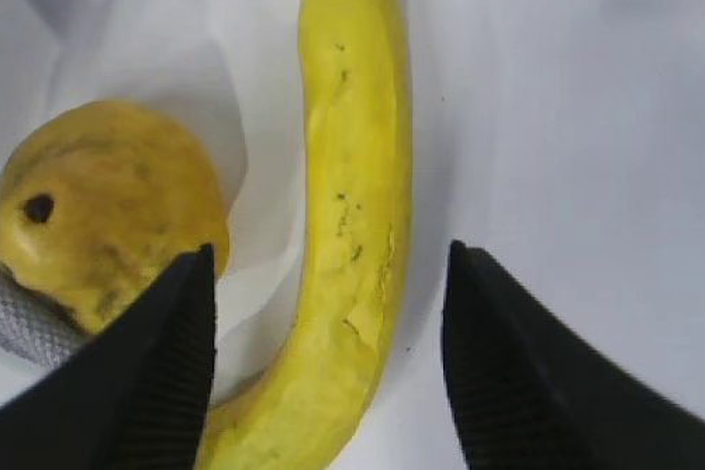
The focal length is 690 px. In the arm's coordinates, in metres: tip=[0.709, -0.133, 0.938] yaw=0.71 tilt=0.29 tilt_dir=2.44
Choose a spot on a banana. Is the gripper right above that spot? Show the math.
Banana: at (277, 434)
Where the gripper would land: (333, 193)
Error right in the image ≈ -0.018 m
Error up in the image ≈ -0.077 m
Image right, in the arm's axes = (cos(yaw), sin(yaw)) = (cos(0.71), sin(0.71)) = (0.758, 0.652)
Image up, in the arm's axes = (-sin(yaw), cos(yaw)) = (-0.652, 0.758)
Move = error right × image right + error up × image up = -0.018 × (0.758, 0.652) + (-0.077) × (-0.652, 0.758) = (0.037, -0.070) m
Goal = tip + move = (0.709, -0.133) + (0.037, -0.070) = (0.746, -0.203) m
Distance to move = √(0.037² + (-0.070)²) = 0.079 m
Lined up (within 0.02 m)? 0.079 ≥ 0.02, so no
